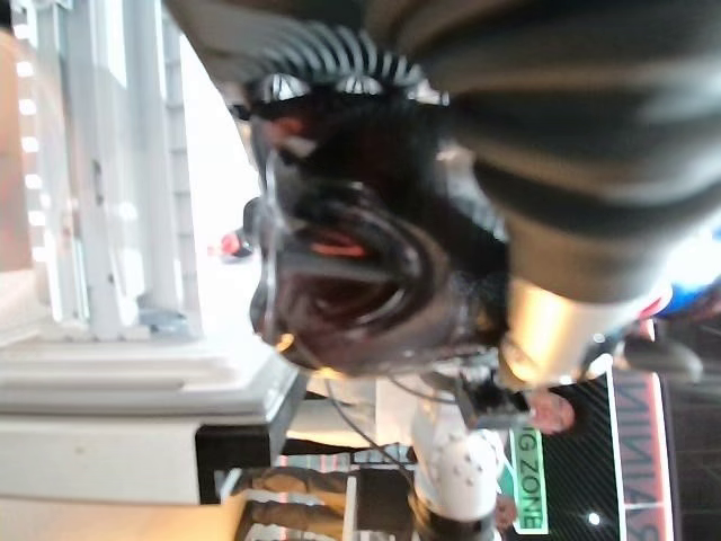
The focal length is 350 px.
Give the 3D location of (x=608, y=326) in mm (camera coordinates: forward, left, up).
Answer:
(77, -53, -8)

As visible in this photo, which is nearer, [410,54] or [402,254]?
[410,54]

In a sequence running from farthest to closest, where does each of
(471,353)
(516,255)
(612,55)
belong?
1. (471,353)
2. (516,255)
3. (612,55)

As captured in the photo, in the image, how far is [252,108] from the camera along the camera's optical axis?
0.09 m

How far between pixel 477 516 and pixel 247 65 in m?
0.33

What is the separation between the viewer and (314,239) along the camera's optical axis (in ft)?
0.31

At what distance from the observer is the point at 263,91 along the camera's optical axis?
0.09 meters

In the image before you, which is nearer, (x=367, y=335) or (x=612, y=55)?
(x=612, y=55)

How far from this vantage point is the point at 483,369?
229 millimetres

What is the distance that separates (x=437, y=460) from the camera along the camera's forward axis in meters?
0.25

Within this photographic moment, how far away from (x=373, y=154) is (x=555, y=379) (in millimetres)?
80

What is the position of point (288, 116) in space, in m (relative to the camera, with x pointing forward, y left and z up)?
(0.093, 0.020, 0.045)

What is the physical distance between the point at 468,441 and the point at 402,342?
0.19m

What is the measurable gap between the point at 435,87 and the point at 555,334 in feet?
0.20

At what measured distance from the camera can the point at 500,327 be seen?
97 mm

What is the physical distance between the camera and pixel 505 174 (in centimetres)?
6.3

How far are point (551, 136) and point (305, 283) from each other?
6.3 centimetres

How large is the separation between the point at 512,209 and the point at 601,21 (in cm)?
2.8

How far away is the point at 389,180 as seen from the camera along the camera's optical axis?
95mm

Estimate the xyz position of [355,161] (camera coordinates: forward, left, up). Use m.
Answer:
(0.096, 0.003, 0.034)

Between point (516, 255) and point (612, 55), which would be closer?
point (612, 55)

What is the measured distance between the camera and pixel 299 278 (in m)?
0.09

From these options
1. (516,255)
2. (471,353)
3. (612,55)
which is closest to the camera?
(612,55)
